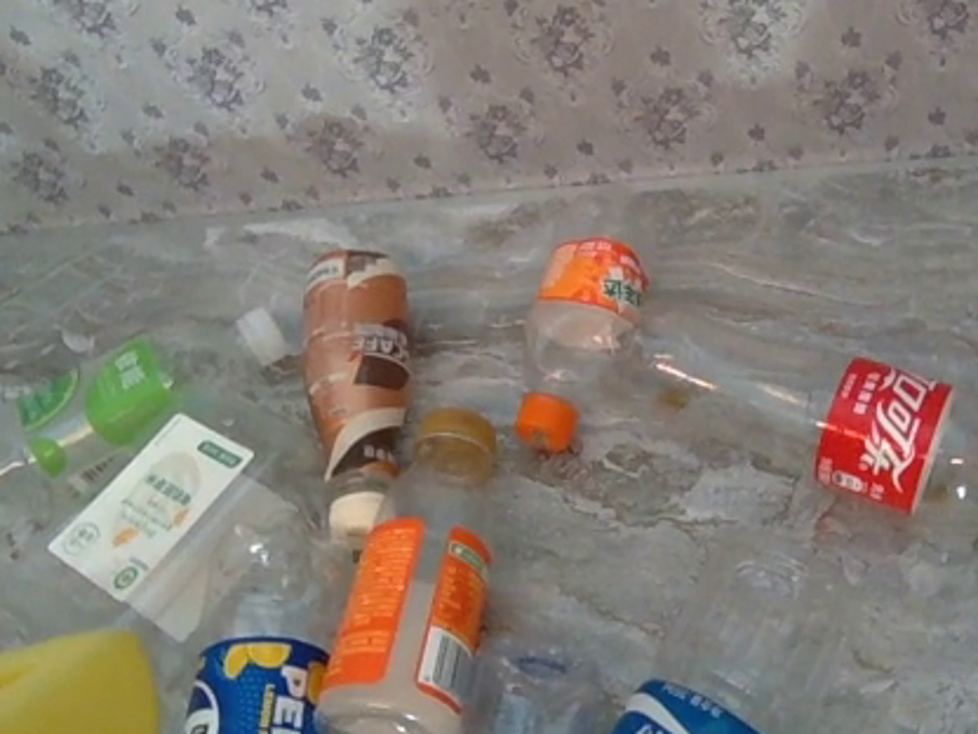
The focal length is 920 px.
Printed on a clear overhead transparency and flipped over, which side of the orange-labelled bottle near (405, 631) would the red Coca-Cola bottle near (882, 431) show up on, right or left? Left.
Would it be wrong to deny that the red Coca-Cola bottle near (882, 431) is to the right of the loose orange cap near (546, 426), from the camera's perspective? Yes.
Suppose the picture is mirrored top-to-bottom. Is the brown-labelled bottle near (356, 372) then to the left or right of the loose orange cap near (546, 426)? Left.
